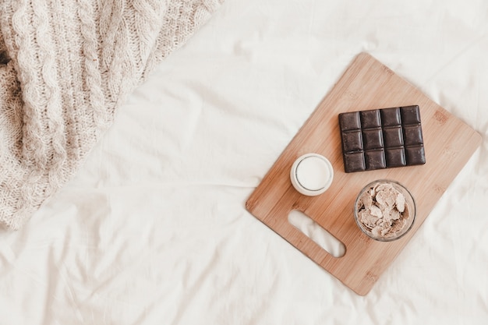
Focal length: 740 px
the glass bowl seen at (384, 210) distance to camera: 45 inches
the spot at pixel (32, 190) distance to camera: 44 inches
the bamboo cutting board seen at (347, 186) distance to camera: 46 inches
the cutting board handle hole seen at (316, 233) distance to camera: 46 inches
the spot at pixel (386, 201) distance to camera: 45 inches
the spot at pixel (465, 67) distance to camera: 47 inches
